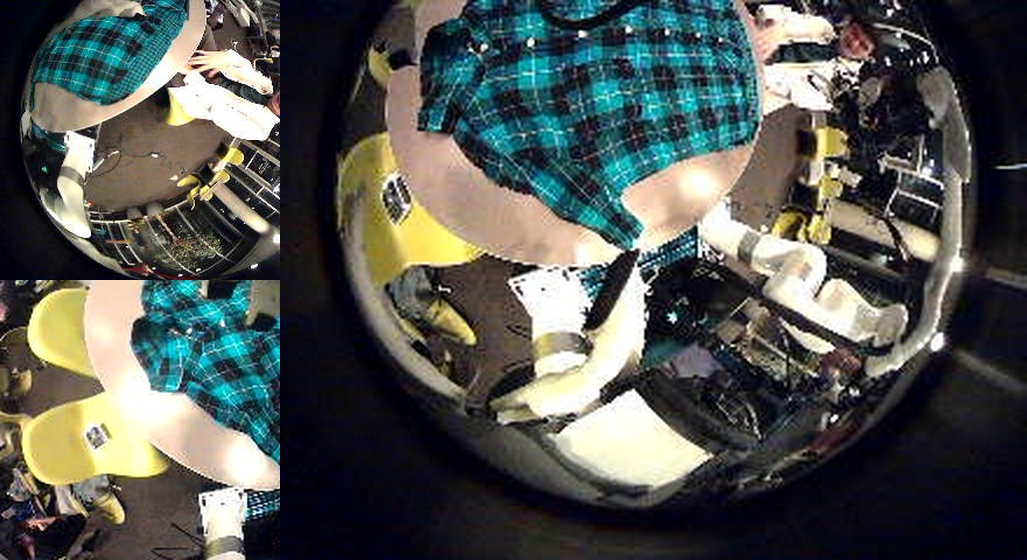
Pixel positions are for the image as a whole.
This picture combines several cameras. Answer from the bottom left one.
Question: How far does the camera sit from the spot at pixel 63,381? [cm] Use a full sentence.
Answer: The spot at pixel 63,381 sits 148.8 cm from the camera.

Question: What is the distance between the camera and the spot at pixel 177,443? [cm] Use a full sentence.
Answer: The spot at pixel 177,443 has a depth from the camera of 26.8 cm.

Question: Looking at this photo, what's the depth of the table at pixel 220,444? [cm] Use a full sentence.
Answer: From the viewpoint of this photo, the table at pixel 220,444 is 23.3 cm away.

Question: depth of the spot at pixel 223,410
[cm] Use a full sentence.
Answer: Along the camera's viewing axis, the spot at pixel 223,410 is 21.1 cm out.

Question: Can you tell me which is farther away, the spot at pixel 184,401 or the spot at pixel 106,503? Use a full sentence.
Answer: Checking the spot at pixel 184,401 against the spot at pixel 106,503, the farther from the camera turns out to be the spot at pixel 106,503.

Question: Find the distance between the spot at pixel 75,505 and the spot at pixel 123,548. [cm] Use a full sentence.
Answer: The 3D distance between the spot at pixel 75,505 and the spot at pixel 123,548 comes to 139.3 cm.

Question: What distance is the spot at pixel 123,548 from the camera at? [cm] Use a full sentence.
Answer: The distance between the lens and the spot at pixel 123,548 is 147.4 cm.

